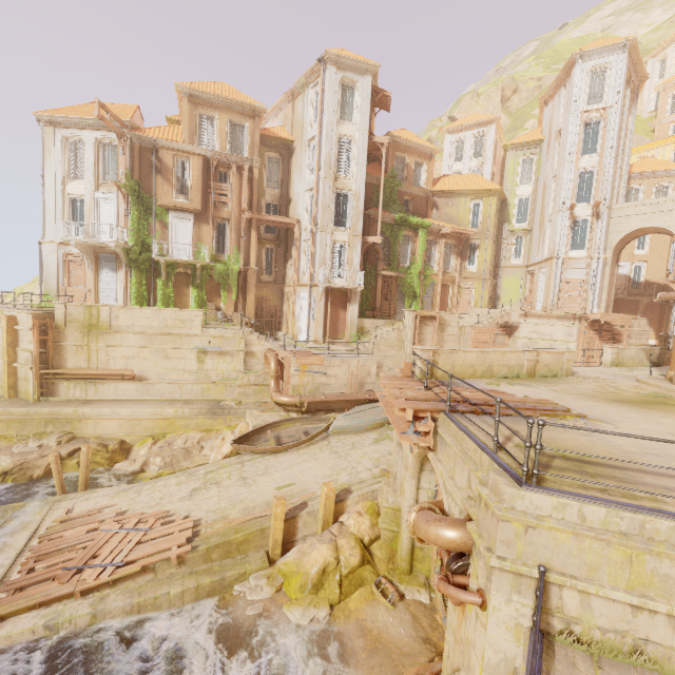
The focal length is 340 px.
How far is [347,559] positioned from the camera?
10.9 m

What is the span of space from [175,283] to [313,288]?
10.5m

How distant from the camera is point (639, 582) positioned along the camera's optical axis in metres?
4.31

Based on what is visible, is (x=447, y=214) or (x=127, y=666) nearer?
(x=127, y=666)

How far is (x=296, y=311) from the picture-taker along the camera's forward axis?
1096 inches

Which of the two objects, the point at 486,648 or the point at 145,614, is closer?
the point at 486,648

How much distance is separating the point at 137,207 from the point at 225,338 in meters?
11.8

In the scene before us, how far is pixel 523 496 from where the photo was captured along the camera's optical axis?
4781 millimetres

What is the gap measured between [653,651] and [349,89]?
30.8 meters

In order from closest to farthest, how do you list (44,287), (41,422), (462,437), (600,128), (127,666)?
(462,437)
(127,666)
(41,422)
(44,287)
(600,128)

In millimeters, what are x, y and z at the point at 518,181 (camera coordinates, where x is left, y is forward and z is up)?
(-18456, 34438, 15874)

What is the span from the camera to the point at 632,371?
1758 cm

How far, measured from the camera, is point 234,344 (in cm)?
2169

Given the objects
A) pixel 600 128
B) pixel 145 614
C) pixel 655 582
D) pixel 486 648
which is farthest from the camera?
pixel 600 128

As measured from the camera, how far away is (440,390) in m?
10.2

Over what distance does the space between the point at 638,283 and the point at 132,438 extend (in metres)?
46.5

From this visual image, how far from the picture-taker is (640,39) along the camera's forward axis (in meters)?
57.5

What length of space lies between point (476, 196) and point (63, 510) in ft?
123

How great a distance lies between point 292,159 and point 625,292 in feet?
116

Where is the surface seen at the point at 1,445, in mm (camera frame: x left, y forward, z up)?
(16749, 16828, -5390)

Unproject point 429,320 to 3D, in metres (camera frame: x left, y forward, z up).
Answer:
(-7.19, 26.30, 1.36)

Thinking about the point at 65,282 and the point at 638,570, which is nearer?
the point at 638,570

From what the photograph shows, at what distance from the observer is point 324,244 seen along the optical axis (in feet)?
82.6
